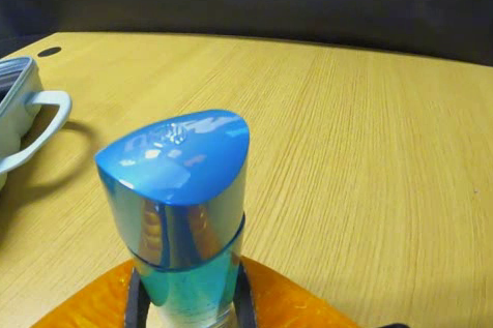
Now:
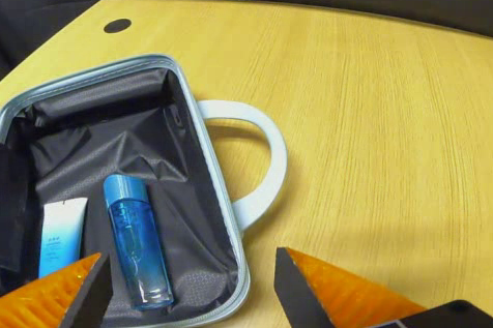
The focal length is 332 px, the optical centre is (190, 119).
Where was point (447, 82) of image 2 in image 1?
[330, 90]
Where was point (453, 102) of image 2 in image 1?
[325, 108]
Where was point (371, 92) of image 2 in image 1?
[220, 98]
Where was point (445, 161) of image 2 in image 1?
[274, 163]
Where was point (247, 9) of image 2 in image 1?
[158, 38]
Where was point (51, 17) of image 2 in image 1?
[15, 45]
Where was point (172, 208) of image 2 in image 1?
out of view
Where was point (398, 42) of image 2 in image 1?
[290, 58]
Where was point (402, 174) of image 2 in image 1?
hidden
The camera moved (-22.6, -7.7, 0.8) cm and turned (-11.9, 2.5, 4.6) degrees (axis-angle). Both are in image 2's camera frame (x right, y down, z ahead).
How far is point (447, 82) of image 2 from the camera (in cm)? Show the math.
In image 1: (330, 90)
Lens distortion: too large to triangulate
Depth ≈ 38.4 cm
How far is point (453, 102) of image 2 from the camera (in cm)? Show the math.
In image 1: (325, 108)
Lens distortion: too large to triangulate
Depth ≈ 35.5 cm
